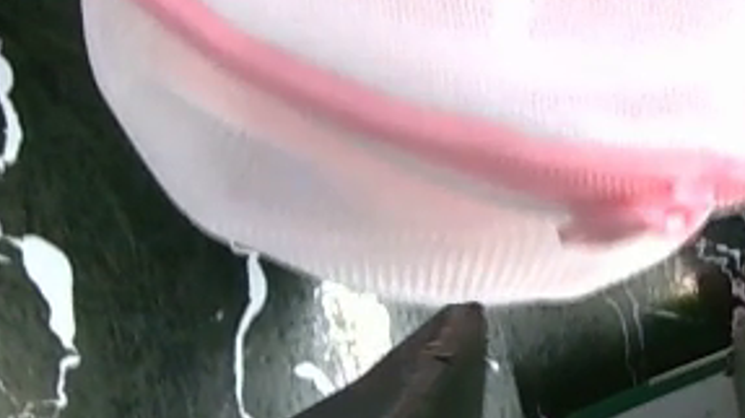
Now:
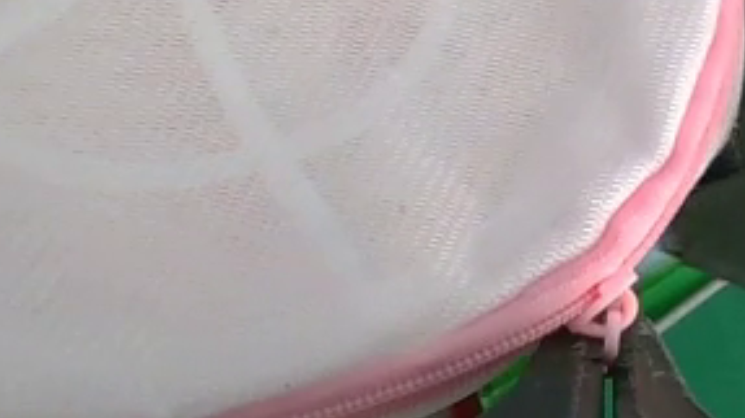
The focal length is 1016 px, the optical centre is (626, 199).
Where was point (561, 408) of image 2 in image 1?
on the gripper
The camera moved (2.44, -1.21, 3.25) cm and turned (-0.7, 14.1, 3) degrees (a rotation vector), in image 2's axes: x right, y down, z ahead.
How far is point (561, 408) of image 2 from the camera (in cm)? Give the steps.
In image 1: it moves with the camera, so can't triangulate
Depth by eye ≈ 10.2 cm
